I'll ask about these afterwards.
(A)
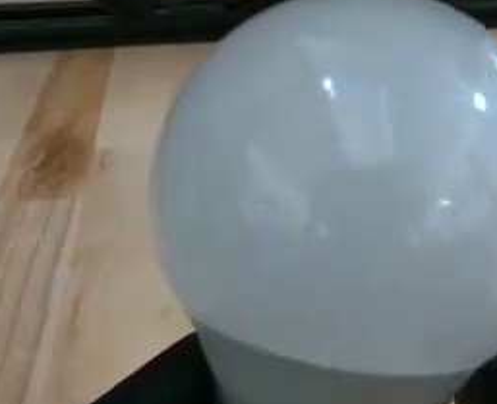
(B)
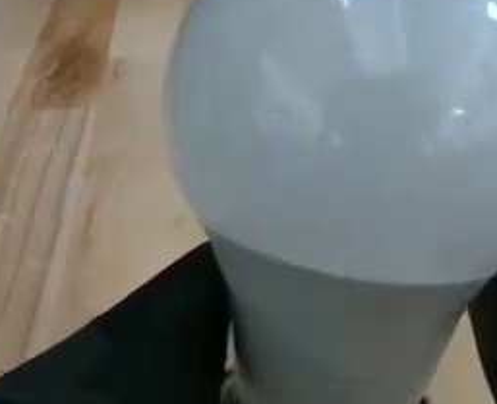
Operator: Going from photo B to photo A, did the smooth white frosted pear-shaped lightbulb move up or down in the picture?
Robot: down
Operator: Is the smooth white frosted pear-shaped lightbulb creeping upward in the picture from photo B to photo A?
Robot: no
